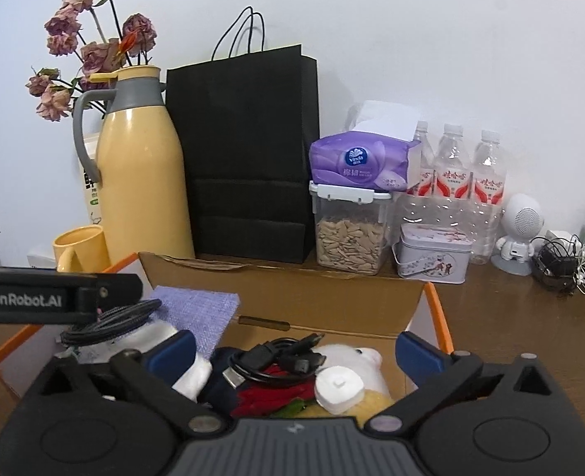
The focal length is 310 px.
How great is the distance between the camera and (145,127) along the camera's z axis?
36.1cm

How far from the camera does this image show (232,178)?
18.69 inches

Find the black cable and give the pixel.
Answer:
(280,359)

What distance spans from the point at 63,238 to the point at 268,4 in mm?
550

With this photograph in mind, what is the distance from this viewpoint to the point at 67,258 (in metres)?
0.348

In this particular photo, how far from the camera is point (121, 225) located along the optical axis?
0.380 metres

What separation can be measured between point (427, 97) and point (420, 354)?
18.75 inches

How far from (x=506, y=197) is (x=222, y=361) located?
1.685 ft

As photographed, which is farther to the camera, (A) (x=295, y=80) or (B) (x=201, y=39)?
(B) (x=201, y=39)

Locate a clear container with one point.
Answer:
(351, 231)

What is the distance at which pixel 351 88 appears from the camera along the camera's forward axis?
0.477 m

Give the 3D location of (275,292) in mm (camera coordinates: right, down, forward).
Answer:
(-17, 55, 309)

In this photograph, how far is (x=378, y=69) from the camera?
0.452 m

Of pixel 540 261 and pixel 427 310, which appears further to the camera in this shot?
pixel 540 261

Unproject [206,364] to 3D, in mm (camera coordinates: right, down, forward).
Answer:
(-56, 81, 182)

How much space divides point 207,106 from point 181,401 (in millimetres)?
478

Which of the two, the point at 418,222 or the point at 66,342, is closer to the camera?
the point at 66,342

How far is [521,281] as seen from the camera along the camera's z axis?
1.320 feet

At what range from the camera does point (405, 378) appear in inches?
9.45
